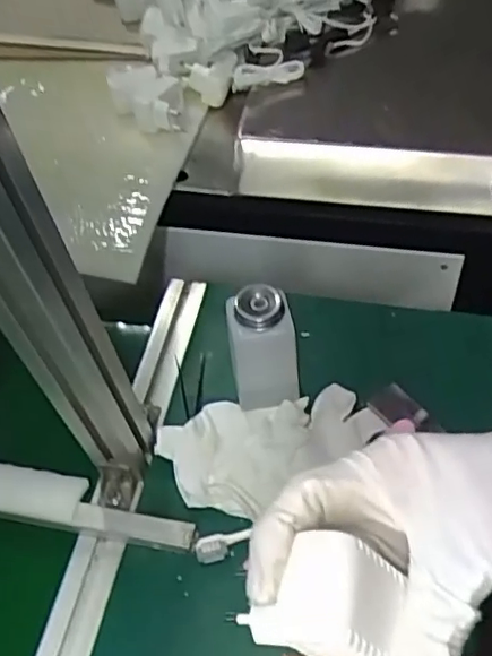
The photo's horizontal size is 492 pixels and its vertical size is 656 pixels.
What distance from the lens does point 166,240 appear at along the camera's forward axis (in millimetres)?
773

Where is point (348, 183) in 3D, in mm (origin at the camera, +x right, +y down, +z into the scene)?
(153, -213, 994)

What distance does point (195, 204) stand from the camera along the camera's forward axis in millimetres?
716

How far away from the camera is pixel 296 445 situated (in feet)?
1.885

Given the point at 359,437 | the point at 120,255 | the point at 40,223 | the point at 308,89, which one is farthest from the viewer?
the point at 308,89

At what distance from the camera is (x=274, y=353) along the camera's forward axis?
0.541m

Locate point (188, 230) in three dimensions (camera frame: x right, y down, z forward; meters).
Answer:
(-0.066, -0.111, 0.770)

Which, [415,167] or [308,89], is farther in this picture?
[415,167]

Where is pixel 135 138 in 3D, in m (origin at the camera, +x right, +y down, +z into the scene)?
(-0.125, -0.214, 0.767)

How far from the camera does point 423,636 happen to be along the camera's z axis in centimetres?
22.7

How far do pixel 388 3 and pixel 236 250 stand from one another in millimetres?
342

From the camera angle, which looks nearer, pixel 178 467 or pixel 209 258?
pixel 178 467

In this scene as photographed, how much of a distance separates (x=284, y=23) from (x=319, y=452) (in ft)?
1.606

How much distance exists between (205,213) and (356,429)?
29.8 cm

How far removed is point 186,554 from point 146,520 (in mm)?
42

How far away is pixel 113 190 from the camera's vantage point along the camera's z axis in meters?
0.704

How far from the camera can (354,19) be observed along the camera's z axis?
0.790 meters

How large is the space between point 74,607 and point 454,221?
49.9 cm

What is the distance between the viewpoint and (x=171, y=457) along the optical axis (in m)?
0.566

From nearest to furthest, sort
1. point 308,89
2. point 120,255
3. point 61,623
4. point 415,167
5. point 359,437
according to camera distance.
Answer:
point 61,623 < point 359,437 < point 120,255 < point 308,89 < point 415,167

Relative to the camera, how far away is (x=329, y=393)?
1.957 ft

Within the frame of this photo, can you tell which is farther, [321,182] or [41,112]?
[321,182]

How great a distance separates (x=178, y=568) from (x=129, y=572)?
0.128 feet
